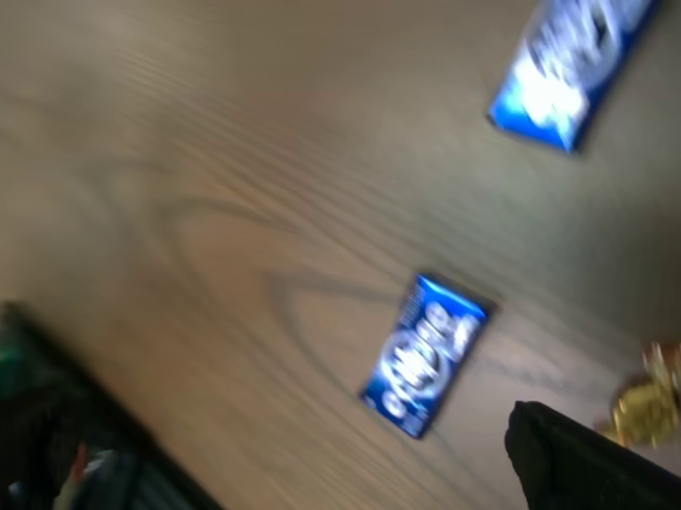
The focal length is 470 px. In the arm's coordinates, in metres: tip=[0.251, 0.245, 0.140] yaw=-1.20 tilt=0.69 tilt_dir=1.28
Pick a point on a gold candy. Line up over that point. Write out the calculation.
Gold candy: at (651, 400)
Going straight down, the gripper lands at: (463, 305)
Gap right in the image ≈ 0.074 m
Gap up in the image ≈ -0.031 m
Image right, in the arm's axes = (cos(yaw), sin(yaw)) = (cos(-1.20), sin(-1.20)) = (0.362, -0.932)
Image up, in the arm's axes = (-sin(yaw), cos(yaw)) = (0.932, 0.362)
Move = gap right · image right + gap up · image up = 0.074 · (0.362, -0.932) + (-0.031) · (0.932, 0.362) = (-0.002, -0.080) m
Target = tip + move = (0.251, 0.245) + (-0.002, -0.080) = (0.249, 0.165) m
Length of the move = √((-0.002)² + (-0.080)²) = 0.080 m
Lined up already (within 0.02 m)? 0.080 ≥ 0.02, so no
